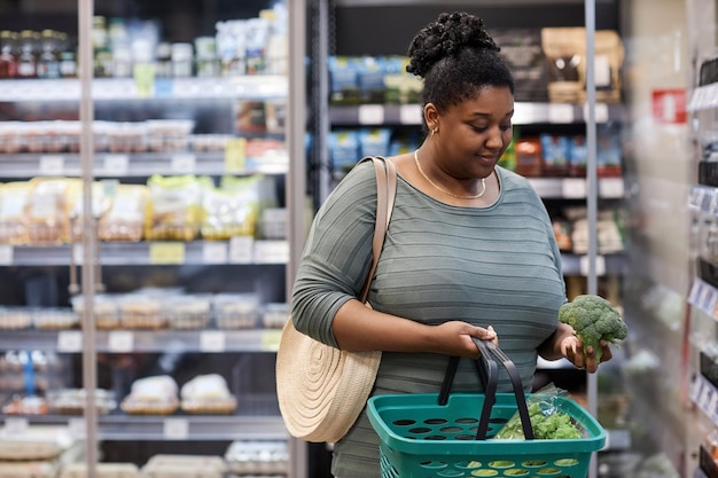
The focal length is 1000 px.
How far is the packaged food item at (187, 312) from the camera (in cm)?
386.1
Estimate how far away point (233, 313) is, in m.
3.877
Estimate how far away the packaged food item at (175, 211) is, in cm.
391.2
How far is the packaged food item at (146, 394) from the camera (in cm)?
390.2
